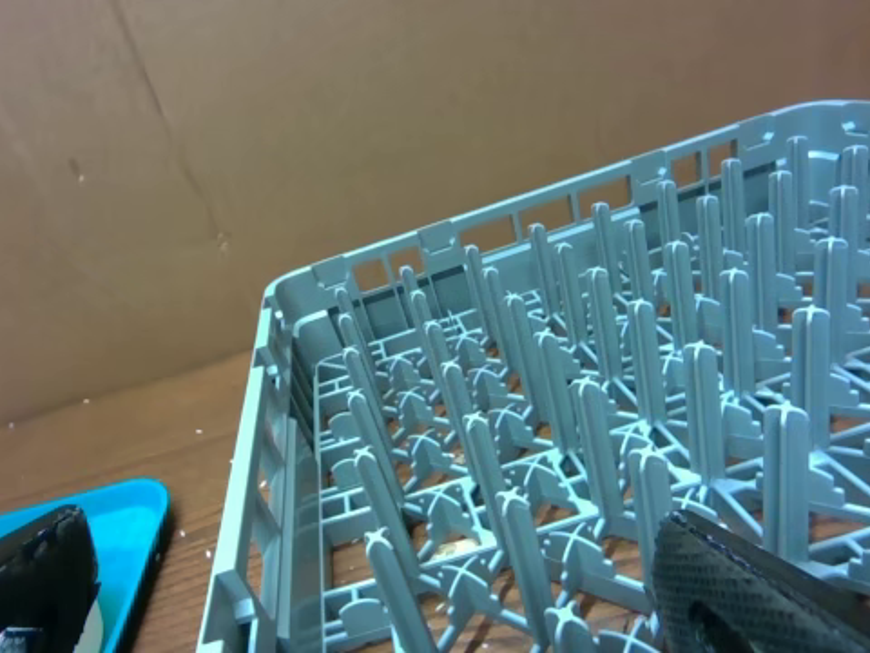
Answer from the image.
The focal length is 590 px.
| tool tip to the dish rack @ x=637, y=363 along axis | 21.9 cm |
| required lateral move for the dish rack @ x=637, y=363 | right |
